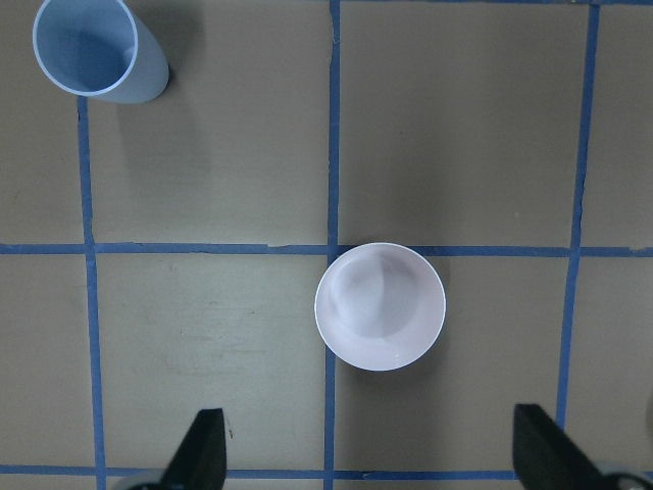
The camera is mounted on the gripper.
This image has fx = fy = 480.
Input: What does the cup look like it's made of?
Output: It looks like it's made of plastic.
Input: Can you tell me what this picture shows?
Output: A pale pink bowl and a light blue cup sit on a tan surface marked with a grid of blue lines, with dark gripper fingers at the bottom edge.
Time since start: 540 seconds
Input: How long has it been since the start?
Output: 540 seconds
Input: Between the spot at pixel <351, 28> and the spot at pixel <91, 472>, what's closest to the camera?
Output: spot at pixel <351, 28>
